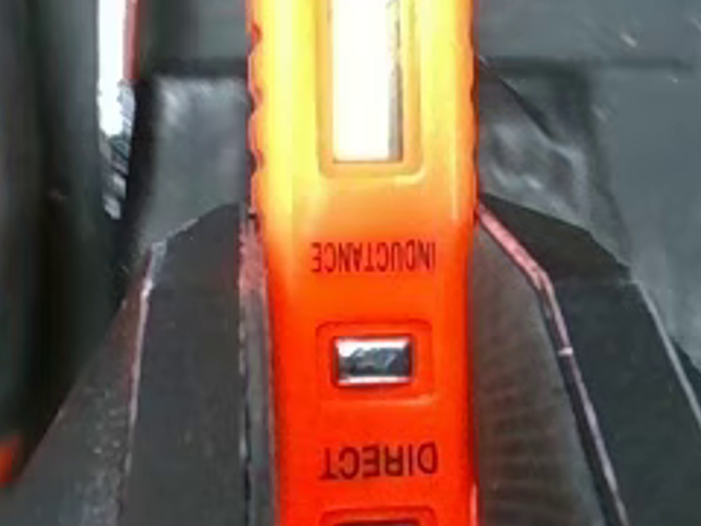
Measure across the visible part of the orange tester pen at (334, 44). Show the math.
Actual span ≈ 1.8 cm
Edge pixels: (254, 48), (467, 40)
Span in the image = √((467 − 254)² + (48 − 40)²) = 213 px
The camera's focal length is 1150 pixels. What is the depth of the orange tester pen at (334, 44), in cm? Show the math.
Distance from the camera = focal length × actual span ÷ span in the image = 1150 × 1.8 ÷ 213 = 9.7 cm
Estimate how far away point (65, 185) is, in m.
0.109
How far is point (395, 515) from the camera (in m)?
0.093
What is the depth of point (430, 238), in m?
0.093
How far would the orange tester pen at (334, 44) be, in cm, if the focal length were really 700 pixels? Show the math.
Distance from the camera = focal length × actual span ÷ span in the image = 700 × 1.8 ÷ 213 = 5.9 cm
